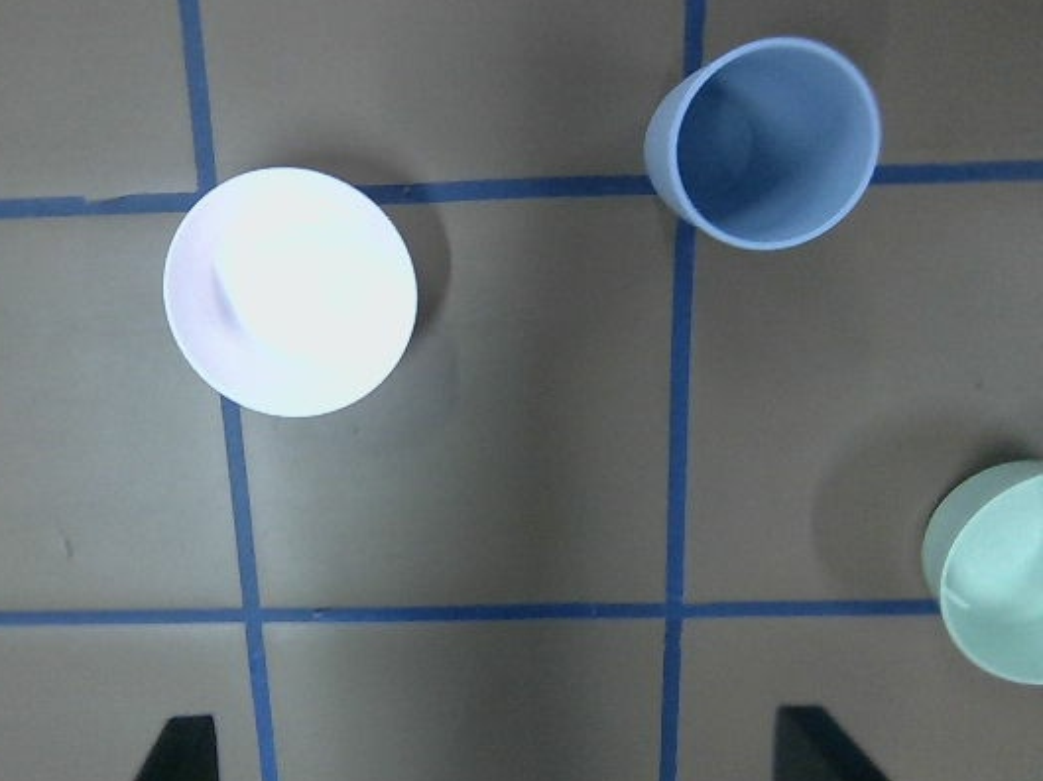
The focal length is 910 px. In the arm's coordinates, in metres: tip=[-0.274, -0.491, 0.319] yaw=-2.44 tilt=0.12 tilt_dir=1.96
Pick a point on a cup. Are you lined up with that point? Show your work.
Cup: pixel (984, 536)
Spot straight below the gripper: (467, 374)
Error right in the picture ≈ 0.275 m
Error up in the picture ≈ -0.093 m
Picture right, in the arm's axes = (cos(yaw), sin(yaw)) = (cos(-2.44), sin(-2.44)) = (-0.764, -0.645)
Picture up, in the arm's axes = (-sin(yaw), cos(yaw)) = (0.645, -0.764)
Move = error right × picture right + error up × picture up = 0.275 × (-0.764, -0.645) + (-0.093) × (0.645, -0.764) = (-0.270, -0.106) m
Goal = tip + move = (-0.274, -0.491) + (-0.270, -0.106) = (-0.544, -0.597) m
Length of the move = √((-0.270)² + (-0.106)²) = 0.290 m
Lined up (within 0.02 m)? 0.290 ≥ 0.02, so no
